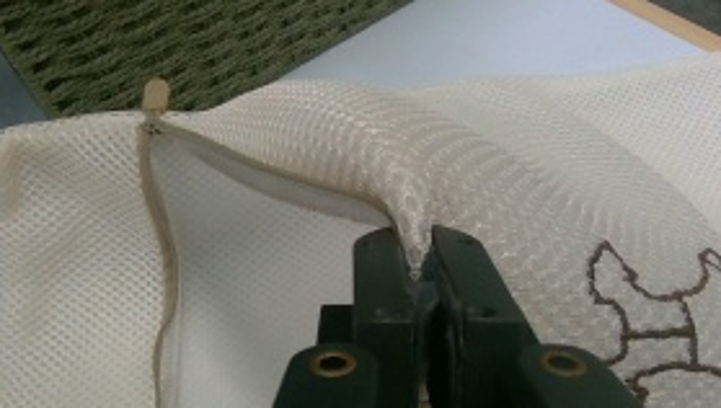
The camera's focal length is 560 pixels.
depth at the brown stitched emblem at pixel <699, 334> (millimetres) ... 167
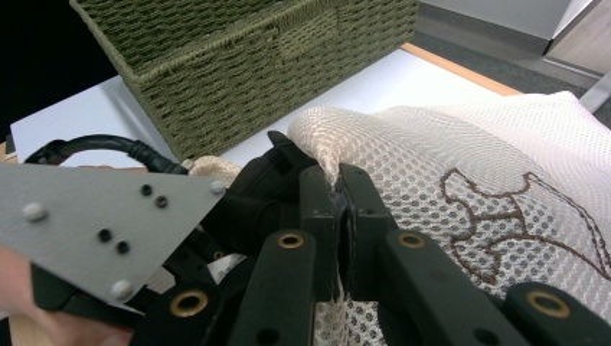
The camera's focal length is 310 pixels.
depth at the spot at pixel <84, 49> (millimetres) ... 612
